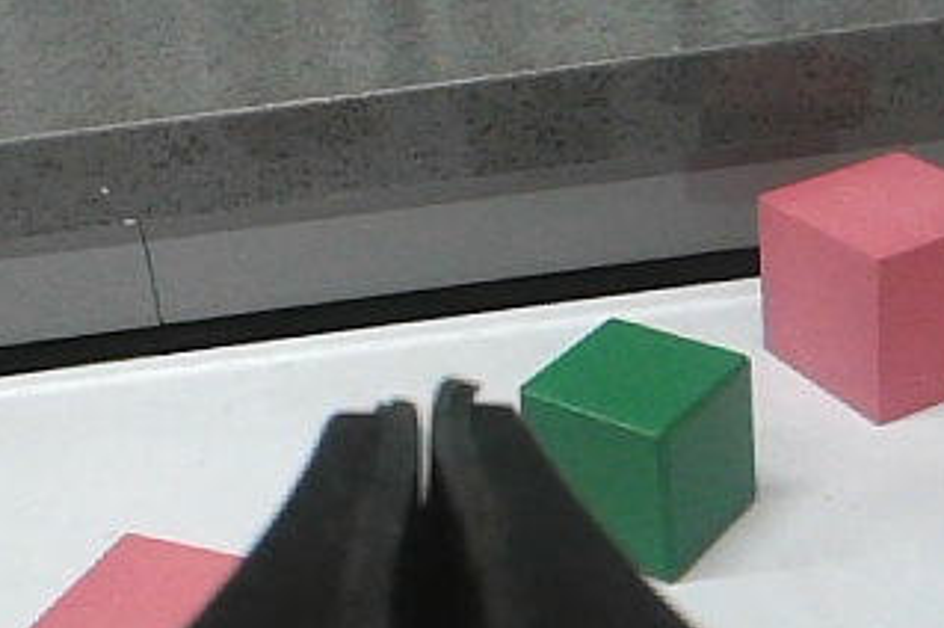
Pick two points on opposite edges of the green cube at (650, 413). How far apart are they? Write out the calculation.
True size ≈ 6.5 cm
Opposite edges: (587, 339), (736, 515)
Apparent size = √((736 - 587)² + (515 - 339)²) = 231 px
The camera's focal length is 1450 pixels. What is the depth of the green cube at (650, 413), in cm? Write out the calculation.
Distance = focal length × true size / apparent size = 1450 × 6.5 / 231 = 40.8 cm
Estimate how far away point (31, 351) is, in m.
0.573
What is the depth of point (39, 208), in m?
0.541
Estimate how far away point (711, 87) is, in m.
0.522
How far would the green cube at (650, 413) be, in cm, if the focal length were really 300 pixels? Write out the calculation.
Distance = focal length × true size / apparent size = 300 × 6.5 / 231 = 8.4 cm
